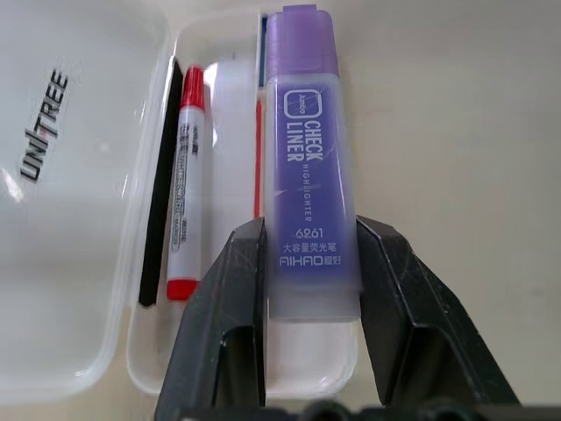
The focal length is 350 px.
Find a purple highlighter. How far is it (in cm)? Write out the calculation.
Pixel: (307, 175)
Edge pixels: (266, 165), (348, 162)
Apparent size = √((348 − 266)² + (165 − 162)²) = 82 px
Physical size ≈ 2.4 cm
Distance from the camera = focal length × physical size / apparent size = 350 × 2.4 / 82 = 10.2 cm
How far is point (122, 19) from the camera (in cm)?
18.5
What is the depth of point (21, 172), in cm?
13.1
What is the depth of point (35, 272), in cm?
12.6
